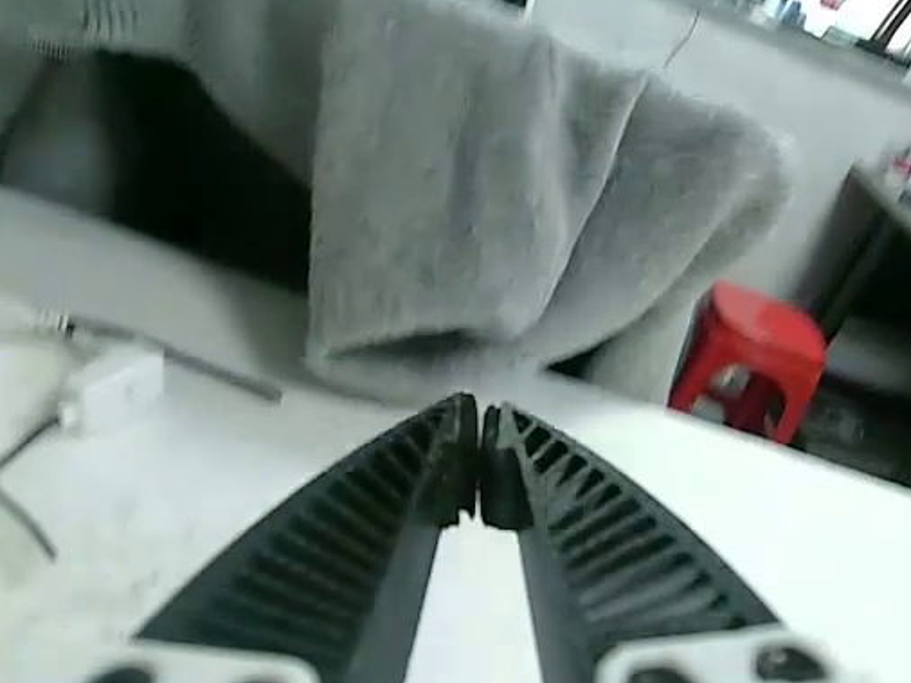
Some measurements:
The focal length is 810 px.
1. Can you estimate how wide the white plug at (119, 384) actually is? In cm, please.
roughly 5.1cm
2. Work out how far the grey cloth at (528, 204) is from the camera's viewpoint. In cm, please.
roughly 43.3cm
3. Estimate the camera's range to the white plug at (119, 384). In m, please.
roughly 0.411m
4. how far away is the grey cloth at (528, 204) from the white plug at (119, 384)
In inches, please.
roughly 8.9in
